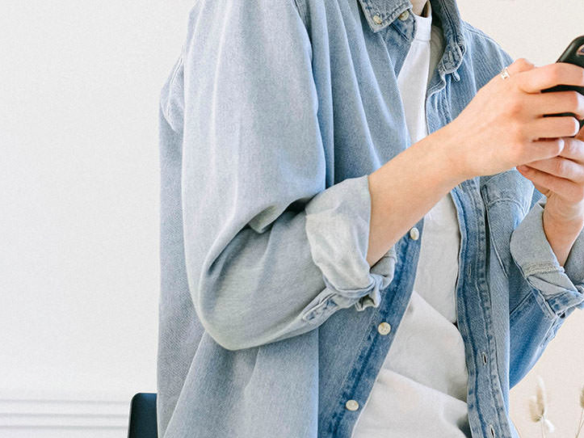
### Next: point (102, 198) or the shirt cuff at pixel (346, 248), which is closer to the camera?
the shirt cuff at pixel (346, 248)

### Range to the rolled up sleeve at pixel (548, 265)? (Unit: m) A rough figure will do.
1.7 meters

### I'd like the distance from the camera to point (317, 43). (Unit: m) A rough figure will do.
1.5 meters

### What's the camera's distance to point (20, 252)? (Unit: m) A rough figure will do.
2.8 meters

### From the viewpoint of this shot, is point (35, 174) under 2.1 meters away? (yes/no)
no

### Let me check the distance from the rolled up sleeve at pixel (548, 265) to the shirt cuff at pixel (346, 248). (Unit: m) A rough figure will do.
0.3 meters

